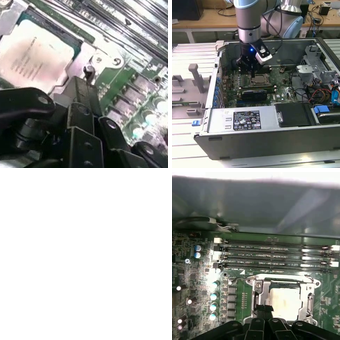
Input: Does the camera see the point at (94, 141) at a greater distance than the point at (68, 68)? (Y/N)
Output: N
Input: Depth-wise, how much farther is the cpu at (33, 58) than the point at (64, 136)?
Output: 6.8 cm farther.
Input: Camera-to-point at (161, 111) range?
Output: The point at (161, 111) sits about 19.9 cm away.
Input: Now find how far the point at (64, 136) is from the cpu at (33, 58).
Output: It's about 8.1 cm.
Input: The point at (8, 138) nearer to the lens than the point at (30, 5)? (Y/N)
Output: Y
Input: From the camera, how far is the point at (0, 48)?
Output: It's roughly 16.7 cm from the lens.
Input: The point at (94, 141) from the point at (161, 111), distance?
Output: That's roughly 11.3 cm.
